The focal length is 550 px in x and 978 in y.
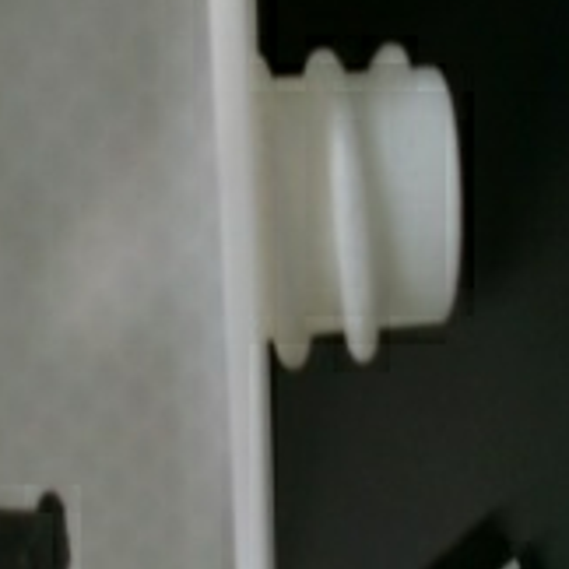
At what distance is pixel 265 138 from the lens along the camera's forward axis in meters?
0.072

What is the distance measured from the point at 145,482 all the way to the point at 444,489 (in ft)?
0.205

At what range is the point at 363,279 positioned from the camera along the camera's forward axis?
0.070 m

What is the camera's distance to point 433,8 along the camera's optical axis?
101mm

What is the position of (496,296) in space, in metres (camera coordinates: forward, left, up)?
(0.111, -0.043, -0.001)

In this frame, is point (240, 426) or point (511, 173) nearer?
point (240, 426)

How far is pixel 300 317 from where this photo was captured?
0.074 m

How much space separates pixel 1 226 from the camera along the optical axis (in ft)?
0.348

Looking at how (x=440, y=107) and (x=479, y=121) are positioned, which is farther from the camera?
(x=479, y=121)

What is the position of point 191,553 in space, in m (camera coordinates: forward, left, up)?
(0.119, 0.020, -0.032)

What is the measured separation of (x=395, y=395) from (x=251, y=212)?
58mm

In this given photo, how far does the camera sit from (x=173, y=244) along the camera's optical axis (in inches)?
4.23

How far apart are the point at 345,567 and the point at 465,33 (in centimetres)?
6.7

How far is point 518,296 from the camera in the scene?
112 millimetres

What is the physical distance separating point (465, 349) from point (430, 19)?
39mm

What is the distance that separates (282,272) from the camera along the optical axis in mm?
73

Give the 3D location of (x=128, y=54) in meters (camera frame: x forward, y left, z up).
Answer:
(0.101, 0.028, 0.023)

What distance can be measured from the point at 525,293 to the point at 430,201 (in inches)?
2.05

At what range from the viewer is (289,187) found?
0.071m

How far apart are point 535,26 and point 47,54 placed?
9.0 centimetres

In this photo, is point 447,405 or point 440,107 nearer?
point 440,107
